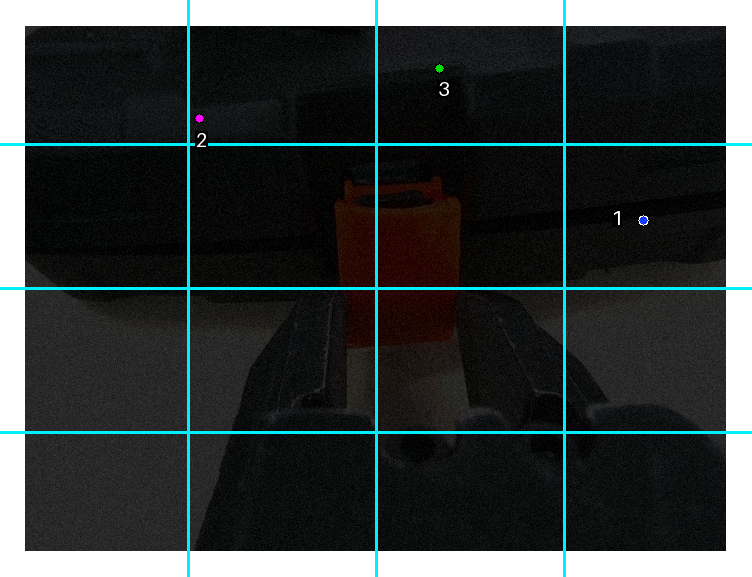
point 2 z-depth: 0.09 meters
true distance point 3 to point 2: 0.05 meters
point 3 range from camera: 0.09 meters
